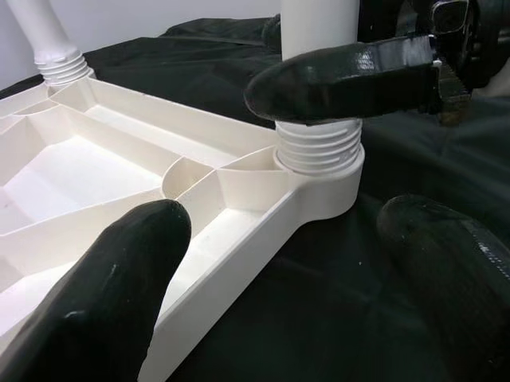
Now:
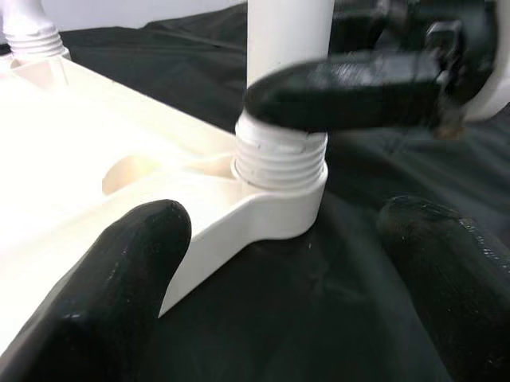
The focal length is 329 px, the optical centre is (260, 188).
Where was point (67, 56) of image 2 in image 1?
[92, 75]
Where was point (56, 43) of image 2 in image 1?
[82, 65]
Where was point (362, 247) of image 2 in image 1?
hidden
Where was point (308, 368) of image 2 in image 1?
out of view
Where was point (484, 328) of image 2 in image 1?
on the gripper
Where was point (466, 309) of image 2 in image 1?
on the gripper
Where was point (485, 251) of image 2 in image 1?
on the gripper
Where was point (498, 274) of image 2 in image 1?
on the gripper
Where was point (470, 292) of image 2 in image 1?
on the gripper
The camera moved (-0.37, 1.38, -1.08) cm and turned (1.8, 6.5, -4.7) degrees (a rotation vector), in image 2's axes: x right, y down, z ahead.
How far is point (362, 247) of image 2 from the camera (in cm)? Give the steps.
Same point in image 1: hidden, so can't triangulate
Depth by eye ≈ 18.8 cm
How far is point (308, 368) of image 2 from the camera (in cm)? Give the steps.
Same point in image 1: out of view, so can't triangulate
Depth by eye ≈ 13.6 cm
